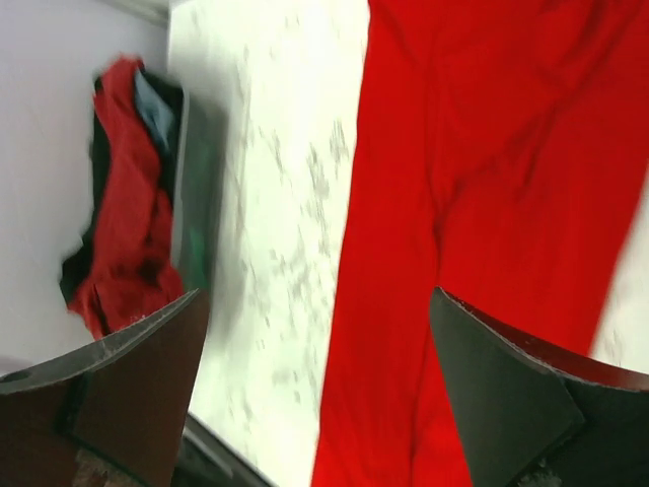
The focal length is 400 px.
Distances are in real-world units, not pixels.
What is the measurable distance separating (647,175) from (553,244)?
72 millimetres

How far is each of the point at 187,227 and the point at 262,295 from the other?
0.469 ft

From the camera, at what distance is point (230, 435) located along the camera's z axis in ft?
1.967

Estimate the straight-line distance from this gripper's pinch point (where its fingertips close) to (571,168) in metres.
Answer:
0.245

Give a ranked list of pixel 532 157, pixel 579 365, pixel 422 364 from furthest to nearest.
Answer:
pixel 422 364, pixel 532 157, pixel 579 365

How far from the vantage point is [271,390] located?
1.748 ft

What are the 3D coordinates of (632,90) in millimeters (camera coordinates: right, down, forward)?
(210, -104, 266)

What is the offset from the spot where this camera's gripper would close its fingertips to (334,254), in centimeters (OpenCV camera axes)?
(1.5, -1.0, 30.7)

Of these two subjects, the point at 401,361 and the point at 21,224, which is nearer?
the point at 401,361

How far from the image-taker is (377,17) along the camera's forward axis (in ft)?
1.323

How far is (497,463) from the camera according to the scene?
9.2 centimetres

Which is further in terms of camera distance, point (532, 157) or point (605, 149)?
point (532, 157)

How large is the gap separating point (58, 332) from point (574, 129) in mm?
836

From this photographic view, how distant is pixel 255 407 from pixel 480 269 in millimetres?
381

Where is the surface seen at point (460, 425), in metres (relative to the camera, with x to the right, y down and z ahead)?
(0.041, 0.054, 0.117)

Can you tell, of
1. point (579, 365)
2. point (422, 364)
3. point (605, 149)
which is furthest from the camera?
point (422, 364)

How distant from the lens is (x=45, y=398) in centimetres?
6.2

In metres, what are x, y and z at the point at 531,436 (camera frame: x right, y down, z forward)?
(0.041, 0.038, 0.077)

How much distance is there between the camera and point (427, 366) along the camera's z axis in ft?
1.226

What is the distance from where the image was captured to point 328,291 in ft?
1.517

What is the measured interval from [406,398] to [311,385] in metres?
0.134

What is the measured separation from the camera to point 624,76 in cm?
26.9

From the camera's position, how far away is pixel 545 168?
0.301 meters

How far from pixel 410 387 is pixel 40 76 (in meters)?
0.725

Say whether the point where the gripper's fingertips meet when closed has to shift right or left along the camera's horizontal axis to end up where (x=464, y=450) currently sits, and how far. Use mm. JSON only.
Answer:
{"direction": "right", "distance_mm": 43}

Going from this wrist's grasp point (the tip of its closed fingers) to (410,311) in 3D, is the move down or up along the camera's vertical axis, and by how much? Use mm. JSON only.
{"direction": "down", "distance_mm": 45}

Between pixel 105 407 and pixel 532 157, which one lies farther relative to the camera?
pixel 532 157
